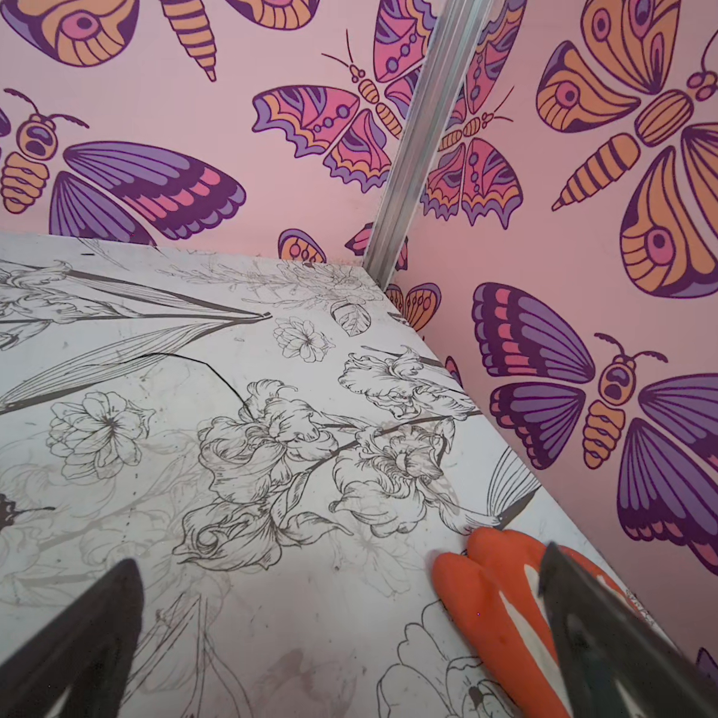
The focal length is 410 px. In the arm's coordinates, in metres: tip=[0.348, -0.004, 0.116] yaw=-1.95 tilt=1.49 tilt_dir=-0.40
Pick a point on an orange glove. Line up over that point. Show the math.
Orange glove: at (493, 597)
Spot straight below the gripper: below the picture
Offset right in the picture ~ 0.104 m
Offset up in the picture ~ 0.057 m
Picture right, in the arm's axes = (cos(yaw), sin(yaw)) = (cos(-1.95), sin(-1.95)) = (-0.370, -0.929)
Picture up, in the arm's axes = (-sin(yaw), cos(yaw)) = (0.929, -0.370)
Move = offset right * picture right + offset up * picture up = 0.104 * (-0.370, -0.929) + 0.057 * (0.929, -0.370) = (0.014, -0.118) m
New position = tip + move = (0.348, -0.004) + (0.014, -0.118) = (0.362, -0.122) m
Distance to move = sqrt(0.014**2 + (-0.118)**2) = 0.119 m
Lined up before moving (within 0.02 m)? 0.119 >= 0.02, so no
